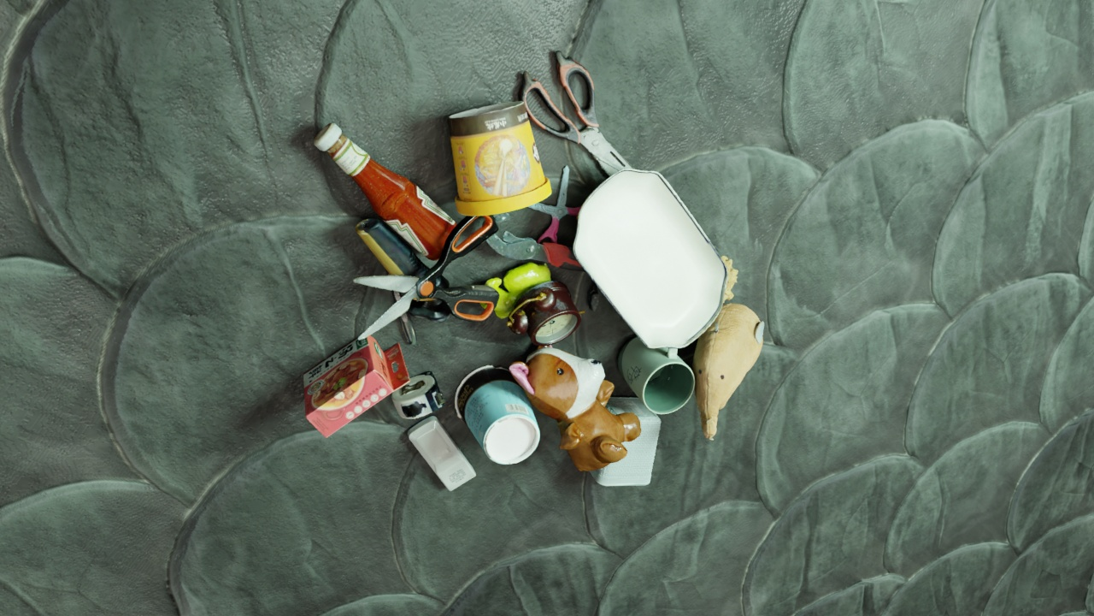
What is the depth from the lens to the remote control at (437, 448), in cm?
114.8
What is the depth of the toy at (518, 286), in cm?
106.9
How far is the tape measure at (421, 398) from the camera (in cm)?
107.2
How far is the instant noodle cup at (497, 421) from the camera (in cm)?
109.5
